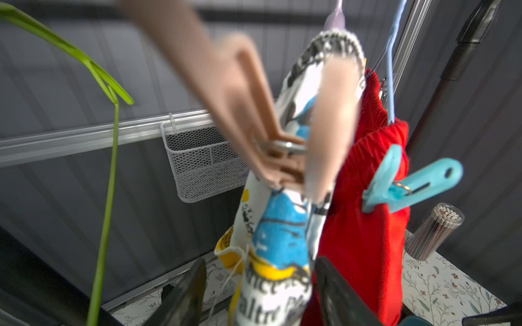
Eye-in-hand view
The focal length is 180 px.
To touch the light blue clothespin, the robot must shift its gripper 12.2 cm to the right, 2.1 cm up and 4.7 cm forward.
